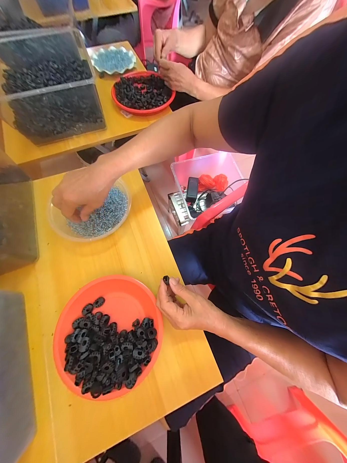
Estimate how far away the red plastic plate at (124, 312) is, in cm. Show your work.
Edge pixels: (107, 275), (107, 400)
True span ≈ 24.1 cm
Span in pixels = 400 - 275 = 125 px
Focal length ≈ 150 px
Distance = focal length · true span / span in pixels = 150 · 24.1 / 125 = 28.9 cm
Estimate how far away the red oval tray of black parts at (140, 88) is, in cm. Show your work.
Edge pixels: (111, 93), (174, 93)
True span ≈ 25.0 cm
Span in pixels = 174 - 111 = 63 px
Distance = focal length · true span / span in pixels = 150 · 25.0 / 63 = 59.5 cm
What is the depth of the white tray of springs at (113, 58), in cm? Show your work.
Edge pixels: (91, 62), (136, 58)
True span ≈ 20.2 cm
Span in pixels = √((136 - 91)² + (62 - 58)²) = 45 px
Distance = focal length · true span / span in pixels = 150 · 20.2 / 45 = 67.3 cm
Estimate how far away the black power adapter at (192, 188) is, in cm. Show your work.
Edge pixels: (194, 177), (190, 203)
True span ≈ 13.6 cm
Span in pixels = √((194 - 190)² + (203 - 177)²) = 26 px
Distance = focal length · true span / span in pixels = 150 · 13.6 / 26 = 78.5 cm
